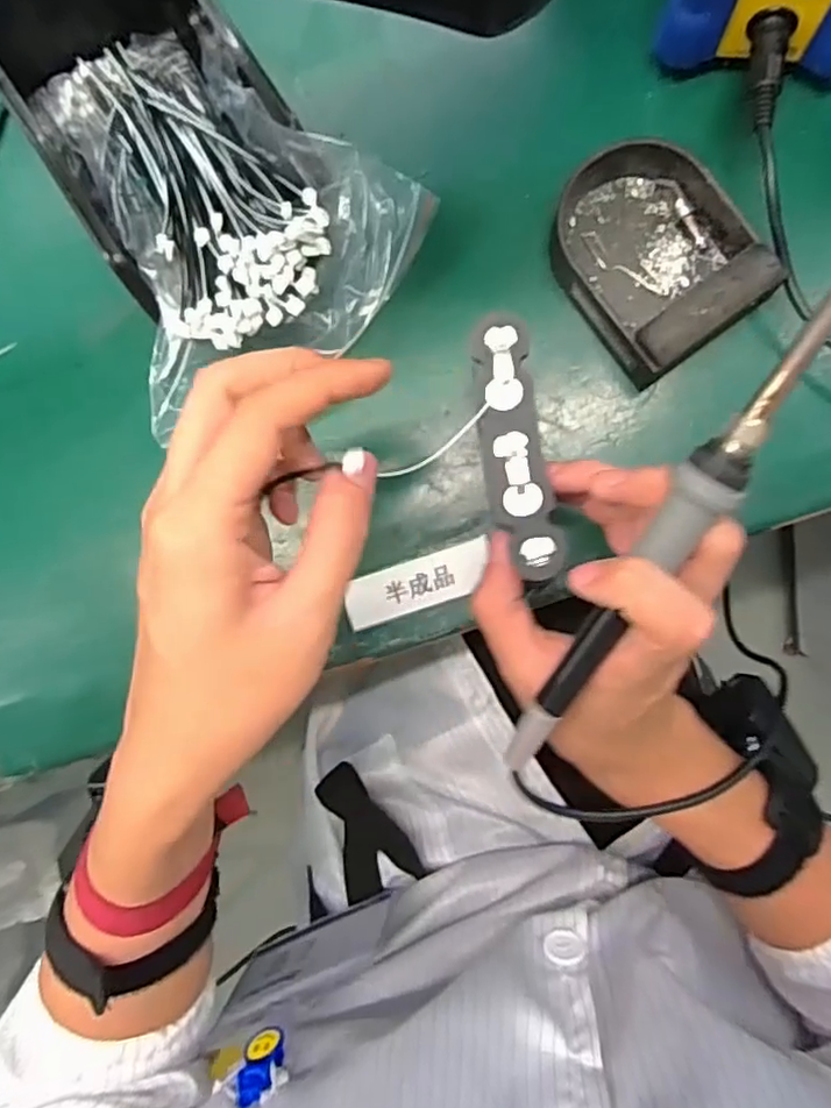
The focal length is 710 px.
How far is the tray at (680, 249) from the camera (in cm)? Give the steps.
Edges: (589, 159), (718, 335)
Real span ~ 10.3 cm
Span in pixels = sqrt((718 - 589)**2 + (335 - 159)**2) = 218 px
Distance = focal length * real span / span in pixels = 710 * 10.3 / 218 = 33.5 cm
